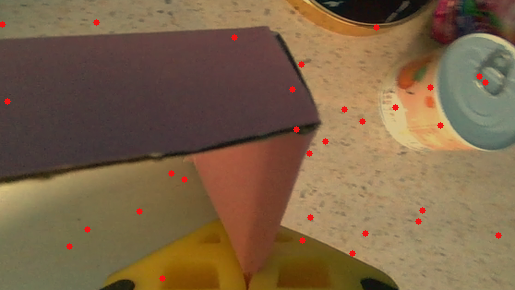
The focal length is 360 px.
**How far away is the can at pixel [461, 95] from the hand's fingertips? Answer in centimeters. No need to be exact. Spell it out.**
Nineteen centimetres.

